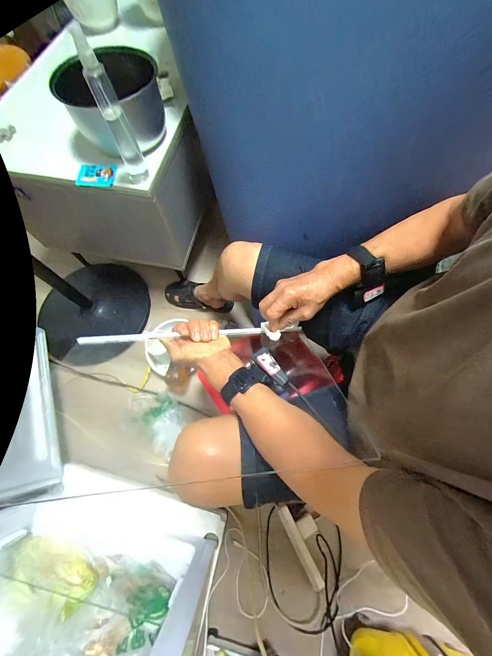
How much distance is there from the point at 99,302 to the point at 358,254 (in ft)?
2.77

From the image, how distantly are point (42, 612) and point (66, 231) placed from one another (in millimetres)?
868

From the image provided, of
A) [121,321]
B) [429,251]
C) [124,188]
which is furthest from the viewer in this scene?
[121,321]

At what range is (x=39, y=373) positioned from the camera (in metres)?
0.73

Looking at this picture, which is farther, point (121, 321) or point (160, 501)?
point (121, 321)

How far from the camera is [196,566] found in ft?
1.68

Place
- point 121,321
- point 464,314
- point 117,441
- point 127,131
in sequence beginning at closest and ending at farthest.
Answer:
1. point 464,314
2. point 127,131
3. point 117,441
4. point 121,321

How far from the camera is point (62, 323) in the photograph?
0.81 meters

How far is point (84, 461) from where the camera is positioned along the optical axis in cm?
71.4

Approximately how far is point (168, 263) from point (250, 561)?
88.0 centimetres

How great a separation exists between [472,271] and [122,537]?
83.0cm

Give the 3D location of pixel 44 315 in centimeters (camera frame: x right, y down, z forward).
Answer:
(-63.1, -3.9, 77.1)

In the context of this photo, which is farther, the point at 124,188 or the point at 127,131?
the point at 124,188

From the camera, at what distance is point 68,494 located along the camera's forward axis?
65.3 centimetres

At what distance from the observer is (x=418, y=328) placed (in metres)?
0.26

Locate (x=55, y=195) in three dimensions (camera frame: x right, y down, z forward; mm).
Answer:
(-462, -321, 595)

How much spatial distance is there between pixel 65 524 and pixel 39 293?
2.025 feet

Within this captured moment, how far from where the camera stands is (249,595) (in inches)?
24.80

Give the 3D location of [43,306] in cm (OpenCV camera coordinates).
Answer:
(-63.4, -6.7, 76.8)

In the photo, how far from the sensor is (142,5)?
28.40 inches

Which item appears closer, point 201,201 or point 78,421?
point 201,201

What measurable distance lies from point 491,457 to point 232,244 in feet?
1.50

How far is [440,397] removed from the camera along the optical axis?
0.722ft
